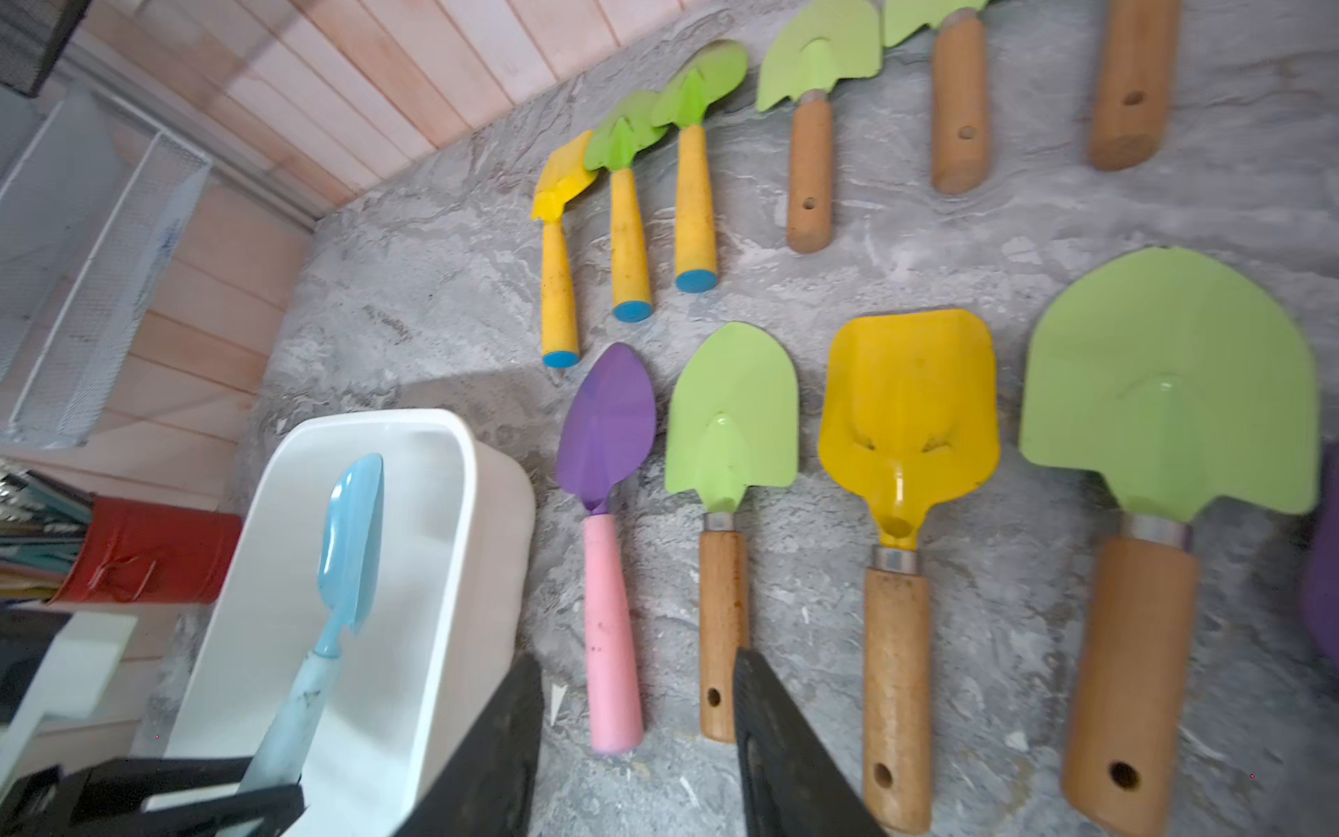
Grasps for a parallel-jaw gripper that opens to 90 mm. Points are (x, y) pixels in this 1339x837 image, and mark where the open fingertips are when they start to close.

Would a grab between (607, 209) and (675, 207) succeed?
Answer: Yes

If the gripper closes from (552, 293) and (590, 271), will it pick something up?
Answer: Yes

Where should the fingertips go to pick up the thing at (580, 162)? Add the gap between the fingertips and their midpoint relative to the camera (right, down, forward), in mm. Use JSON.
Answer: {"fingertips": [[672, 206], [738, 167]], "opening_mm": 48, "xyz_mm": [41, -139, 309]}

